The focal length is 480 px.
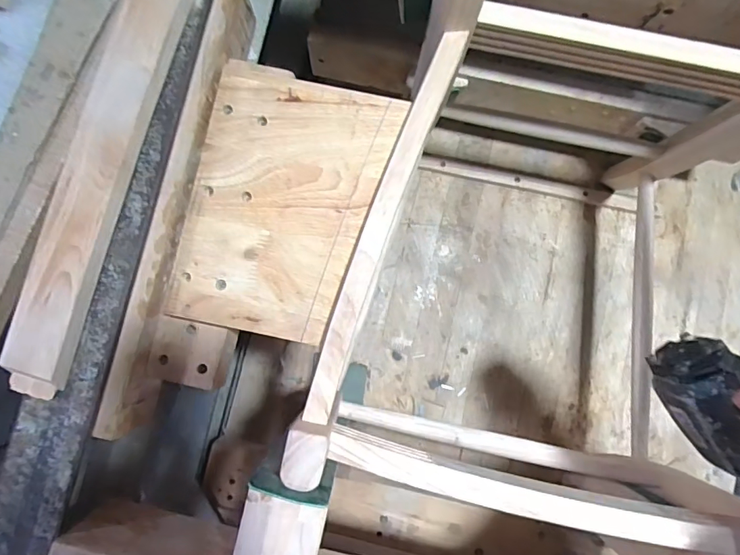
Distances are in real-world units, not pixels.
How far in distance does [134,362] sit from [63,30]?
1.116 feet

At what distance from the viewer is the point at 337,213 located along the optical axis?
435 millimetres

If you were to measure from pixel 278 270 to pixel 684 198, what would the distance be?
0.766 meters

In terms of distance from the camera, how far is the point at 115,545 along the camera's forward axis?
1.239 feet

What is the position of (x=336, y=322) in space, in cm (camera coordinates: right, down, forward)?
(-2.8, 3.9, 40.7)

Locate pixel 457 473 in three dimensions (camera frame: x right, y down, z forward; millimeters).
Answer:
(75, 168, 411)

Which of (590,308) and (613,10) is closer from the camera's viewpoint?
(613,10)

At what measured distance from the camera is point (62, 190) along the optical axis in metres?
0.372

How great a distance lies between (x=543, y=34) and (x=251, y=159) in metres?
0.303

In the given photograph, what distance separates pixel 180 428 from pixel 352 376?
279 mm

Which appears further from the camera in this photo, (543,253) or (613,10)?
(543,253)

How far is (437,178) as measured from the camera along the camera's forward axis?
0.841m

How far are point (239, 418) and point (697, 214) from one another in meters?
0.858

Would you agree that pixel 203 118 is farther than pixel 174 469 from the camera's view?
No

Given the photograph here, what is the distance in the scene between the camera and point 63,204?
0.373m

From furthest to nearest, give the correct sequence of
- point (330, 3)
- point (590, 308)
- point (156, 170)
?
point (590, 308) → point (330, 3) → point (156, 170)

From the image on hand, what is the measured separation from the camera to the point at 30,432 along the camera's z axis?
0.381 metres

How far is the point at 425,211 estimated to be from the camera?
83.7 centimetres

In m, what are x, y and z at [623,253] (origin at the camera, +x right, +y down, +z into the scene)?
(0.437, -0.041, 0.831)

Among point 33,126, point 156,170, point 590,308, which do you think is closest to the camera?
point 156,170

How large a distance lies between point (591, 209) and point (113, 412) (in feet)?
2.548

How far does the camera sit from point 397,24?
0.661 m

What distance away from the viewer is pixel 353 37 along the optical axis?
0.669 metres
